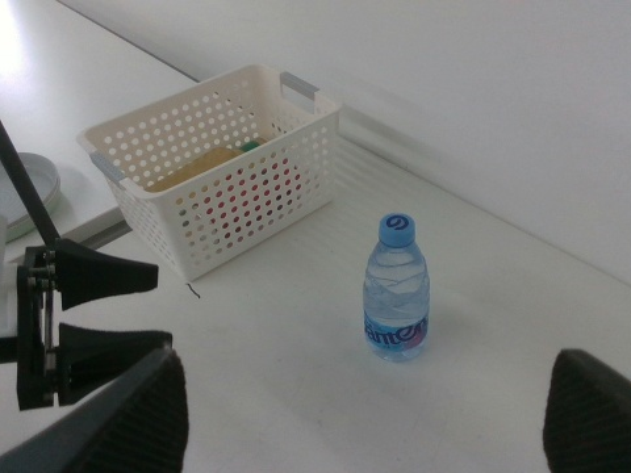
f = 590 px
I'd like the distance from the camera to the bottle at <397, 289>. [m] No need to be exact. 0.53 meters
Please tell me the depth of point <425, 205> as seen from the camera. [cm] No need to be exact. 79 centimeters
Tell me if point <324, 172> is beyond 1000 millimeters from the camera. no
